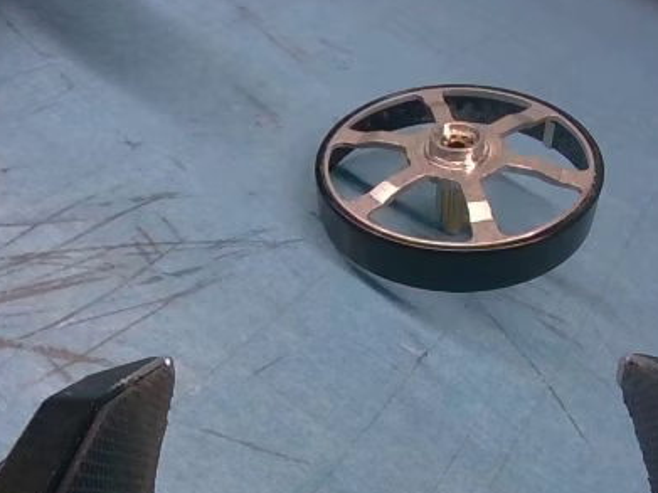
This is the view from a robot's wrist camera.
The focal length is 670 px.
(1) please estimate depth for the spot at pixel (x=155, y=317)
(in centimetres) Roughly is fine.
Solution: 17 cm.
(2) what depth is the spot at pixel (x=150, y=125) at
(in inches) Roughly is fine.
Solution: 9 in.
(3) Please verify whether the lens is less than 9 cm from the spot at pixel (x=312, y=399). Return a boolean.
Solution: False
